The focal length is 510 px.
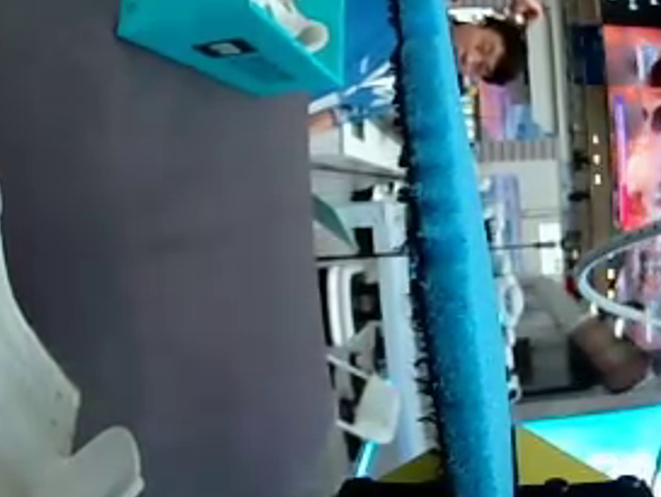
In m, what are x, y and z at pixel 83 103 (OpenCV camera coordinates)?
(-0.217, -0.113, 0.385)

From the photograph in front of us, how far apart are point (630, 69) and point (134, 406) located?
717.7 centimetres

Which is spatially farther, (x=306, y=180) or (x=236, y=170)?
(x=306, y=180)

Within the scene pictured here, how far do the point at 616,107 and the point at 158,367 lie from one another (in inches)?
274.68

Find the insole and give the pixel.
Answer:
[451, 318]

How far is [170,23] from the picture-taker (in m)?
0.41

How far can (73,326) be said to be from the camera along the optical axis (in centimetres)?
37.2

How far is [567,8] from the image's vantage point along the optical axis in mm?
6225

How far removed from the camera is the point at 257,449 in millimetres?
691

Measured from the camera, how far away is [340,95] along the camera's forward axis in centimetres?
144.9

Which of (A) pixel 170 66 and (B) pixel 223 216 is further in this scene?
(B) pixel 223 216

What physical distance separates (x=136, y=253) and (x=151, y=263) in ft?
0.08

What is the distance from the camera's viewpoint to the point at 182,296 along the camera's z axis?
0.55 meters

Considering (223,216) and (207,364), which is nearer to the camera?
(207,364)

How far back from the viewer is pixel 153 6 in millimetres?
404

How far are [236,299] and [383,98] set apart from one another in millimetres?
1013

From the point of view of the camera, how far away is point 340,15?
0.72 metres

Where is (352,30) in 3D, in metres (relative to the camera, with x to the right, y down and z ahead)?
(0.032, -0.596, 1.336)
